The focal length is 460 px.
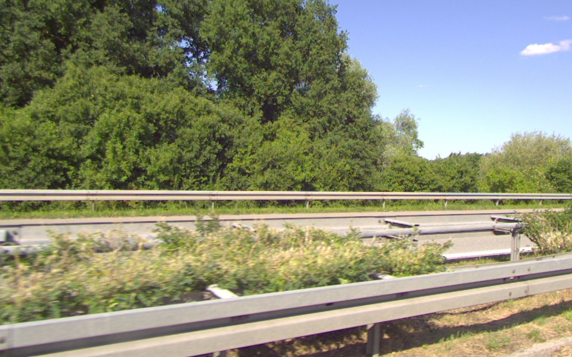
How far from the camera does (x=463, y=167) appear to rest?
1102 inches

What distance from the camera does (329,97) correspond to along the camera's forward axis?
25037 mm

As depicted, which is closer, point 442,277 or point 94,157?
point 442,277

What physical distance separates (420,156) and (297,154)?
8.93 meters

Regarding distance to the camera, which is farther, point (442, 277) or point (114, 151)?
point (114, 151)

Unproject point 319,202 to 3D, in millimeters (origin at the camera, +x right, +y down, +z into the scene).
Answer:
(1568, 1095, 21882)

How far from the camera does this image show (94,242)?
3.52 metres

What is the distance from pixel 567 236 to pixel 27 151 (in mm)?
15601

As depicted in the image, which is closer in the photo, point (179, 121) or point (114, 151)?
point (114, 151)

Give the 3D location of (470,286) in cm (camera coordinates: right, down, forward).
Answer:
(152, 86, 383)

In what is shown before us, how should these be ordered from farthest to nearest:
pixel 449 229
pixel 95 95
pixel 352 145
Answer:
pixel 352 145, pixel 95 95, pixel 449 229

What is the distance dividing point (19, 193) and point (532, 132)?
52.0m

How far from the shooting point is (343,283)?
3.10 m

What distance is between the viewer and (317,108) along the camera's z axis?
2538cm

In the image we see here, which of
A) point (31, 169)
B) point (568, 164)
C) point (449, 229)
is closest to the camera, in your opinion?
point (449, 229)

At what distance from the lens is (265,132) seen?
71.9 feet

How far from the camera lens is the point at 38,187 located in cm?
1361

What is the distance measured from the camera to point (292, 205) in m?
17.7

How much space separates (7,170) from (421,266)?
1566 centimetres

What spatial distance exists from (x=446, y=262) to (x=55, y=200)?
14.6 metres

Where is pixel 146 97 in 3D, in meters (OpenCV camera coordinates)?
(-5.47, -3.07, 18.21)

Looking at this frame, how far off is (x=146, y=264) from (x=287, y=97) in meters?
23.4

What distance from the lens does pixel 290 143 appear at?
801 inches
